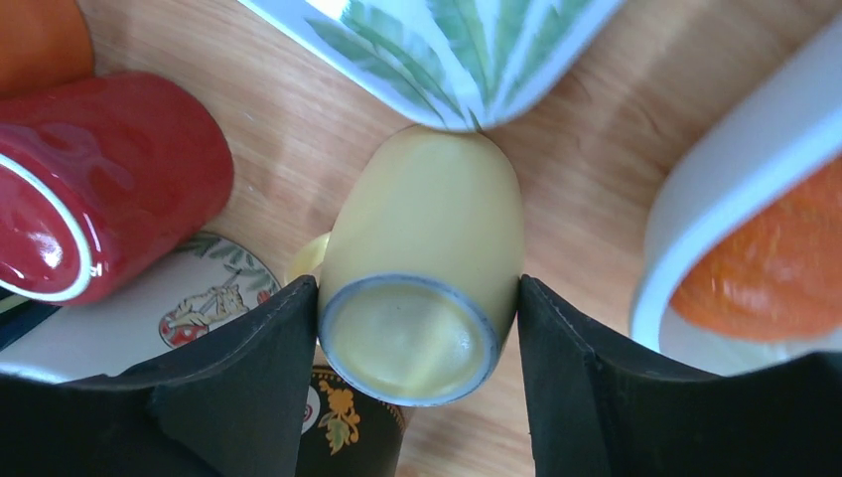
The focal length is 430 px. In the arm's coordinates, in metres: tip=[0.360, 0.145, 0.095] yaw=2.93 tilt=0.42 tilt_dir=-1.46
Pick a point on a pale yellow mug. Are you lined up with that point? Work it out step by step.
Pale yellow mug: at (419, 253)
Going straight down, the gripper lands at: (399, 287)
Error right in the picture: about 0.010 m
Error up in the picture: about 0.024 m
Picture right, in the arm's axes = (cos(yaw), sin(yaw)) = (cos(2.93), sin(2.93)) = (-0.978, 0.210)
Picture up, in the arm's axes = (-sin(yaw), cos(yaw)) = (-0.210, -0.978)
Move = error right * picture right + error up * picture up = 0.010 * (-0.978, 0.210) + 0.024 * (-0.210, -0.978) = (-0.015, -0.021) m
Goal = tip + move = (0.360, 0.145) + (-0.015, -0.021) = (0.345, 0.124) m
Distance to move = sqrt((-0.015)^2 + (-0.021)^2) = 0.026 m
Lined up (within 0.02 m)? 0.026 >= 0.02, so no
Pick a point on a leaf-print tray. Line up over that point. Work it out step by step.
Leaf-print tray: at (460, 60)
Going straight down, the gripper lands at: (399, 287)
Error right in the picture: about 0.015 m
Error up in the picture: about 0.068 m
Picture right, in the arm's axes = (cos(yaw), sin(yaw)) = (cos(2.93), sin(2.93)) = (-0.978, 0.210)
Picture up, in the arm's axes = (-sin(yaw), cos(yaw)) = (-0.210, -0.978)
Move = error right * picture right + error up * picture up = 0.015 * (-0.978, 0.210) + 0.068 * (-0.210, -0.978) = (-0.029, -0.063) m
Goal = tip + move = (0.360, 0.145) + (-0.029, -0.063) = (0.331, 0.082) m
Distance to move = sqrt((-0.029)^2 + (-0.063)^2) = 0.069 m
Lined up before moving (within 0.02 m)? 0.069 >= 0.02, so no
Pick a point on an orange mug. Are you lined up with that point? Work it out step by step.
Orange mug: at (45, 39)
Going straight down, the gripper lands at: (399, 287)
Error right in the picture: about -0.167 m
Error up in the picture: about 0.079 m
Picture right, in the arm's axes = (cos(yaw), sin(yaw)) = (cos(2.93), sin(2.93)) = (-0.978, 0.210)
Picture up, in the arm's axes = (-sin(yaw), cos(yaw)) = (-0.210, -0.978)
Move = error right * picture right + error up * picture up = -0.167 * (-0.978, 0.210) + 0.079 * (-0.210, -0.978) = (0.147, -0.112) m
Goal = tip + move = (0.360, 0.145) + (0.147, -0.112) = (0.507, 0.033) m
Distance to move = sqrt(0.147^2 + (-0.112)^2) = 0.185 m
Lined up (within 0.02 m)? 0.185 >= 0.02, so no
